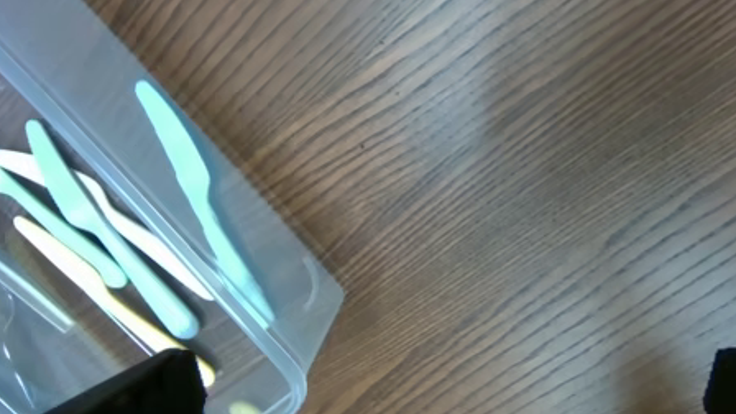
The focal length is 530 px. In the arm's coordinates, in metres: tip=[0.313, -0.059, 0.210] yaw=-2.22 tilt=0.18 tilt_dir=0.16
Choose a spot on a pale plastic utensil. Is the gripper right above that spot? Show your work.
Pale plastic utensil: pixel (15, 161)
Spot straight below the gripper: (498, 122)
Offset right in the image ≈ -0.318 m
Offset up in the image ≈ -0.037 m
Image right, in the arm's axes = (cos(yaw), sin(yaw)) = (cos(-2.22), sin(-2.22)) = (-0.605, -0.797)
Image up, in the arm's axes = (-sin(yaw), cos(yaw)) = (0.797, -0.605)
Move = offset right · image right + offset up · image up = -0.318 · (-0.605, -0.797) + (-0.037) · (0.797, -0.605) = (0.163, 0.276) m
Target = tip + move = (0.313, -0.059) + (0.163, 0.276) = (0.476, 0.217) m
Length of the move = √(0.163² + 0.276²) = 0.321 m
Lined up (within 0.02 m)? 0.321 ≥ 0.02, so no
